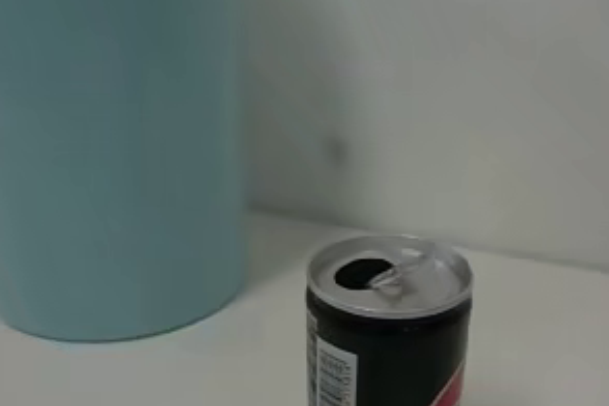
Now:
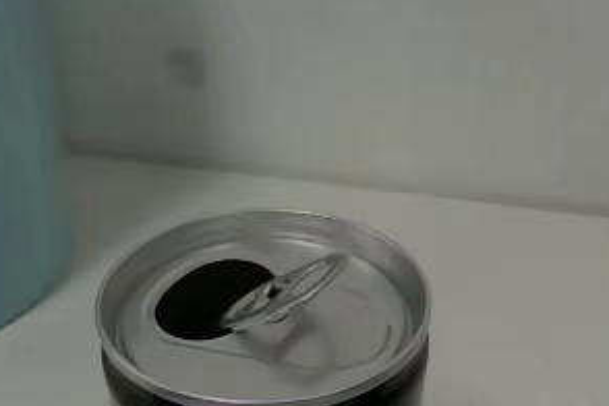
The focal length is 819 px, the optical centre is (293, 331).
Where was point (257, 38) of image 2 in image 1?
[388, 134]
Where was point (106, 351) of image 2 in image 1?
[311, 288]
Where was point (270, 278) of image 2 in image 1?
[391, 266]
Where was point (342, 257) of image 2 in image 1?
[428, 257]
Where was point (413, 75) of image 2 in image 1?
[500, 166]
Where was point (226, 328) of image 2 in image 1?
[369, 286]
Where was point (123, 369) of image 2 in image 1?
[320, 296]
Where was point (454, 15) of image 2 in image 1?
[533, 125]
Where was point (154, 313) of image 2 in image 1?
[334, 277]
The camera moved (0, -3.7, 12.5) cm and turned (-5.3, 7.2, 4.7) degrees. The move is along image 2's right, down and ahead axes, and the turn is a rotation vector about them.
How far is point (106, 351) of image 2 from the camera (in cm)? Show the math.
In image 1: (311, 288)
Lens distortion: small
With the camera's turn undone = (311, 288) rotated by (5.3, -7.2, -4.7) degrees = (201, 214)
Shift in y = 214 - 351 = -137 px
Pixels from centre = 214 - 331 = -117 px
Depth = (focal length * move down - pixels from centre * move ahead) / shift = (819 * (-3.7) - (-117) * 12.5) / (-137) = (-3030.3 - (-1462.5)) / (-137) = -1567.8 / (-137) = 11.4 cm
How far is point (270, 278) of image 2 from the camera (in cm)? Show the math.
In image 1: (391, 266)
Lens distortion: small
With the camera's turn undone = (391, 266) rotated by (5.3, -7.2, -4.7) degrees = (279, 186)
Shift in y = 186 - 278 = -92 px
Pixels from centre = 186 - 331 = -145 px
Depth = (focal length * move down - pixels from centre * move ahead) / shift = (819 * (-3.7) - (-145) * 12.5) / (-92) = (-3030.3 - (-1812.5)) / (-92) = -1217.8 / (-92) = 13.2 cm
